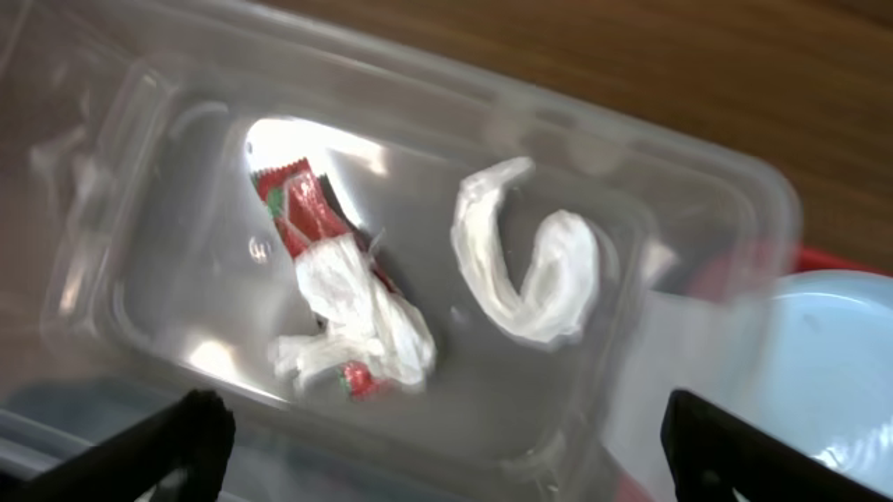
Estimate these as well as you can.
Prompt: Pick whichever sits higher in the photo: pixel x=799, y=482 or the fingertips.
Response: The fingertips.

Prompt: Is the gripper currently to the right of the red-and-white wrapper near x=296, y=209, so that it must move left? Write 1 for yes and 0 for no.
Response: 1

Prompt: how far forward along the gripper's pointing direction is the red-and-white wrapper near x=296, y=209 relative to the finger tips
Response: ~15.3 cm.

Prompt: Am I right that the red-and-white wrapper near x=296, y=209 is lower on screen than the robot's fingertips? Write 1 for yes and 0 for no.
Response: 0.

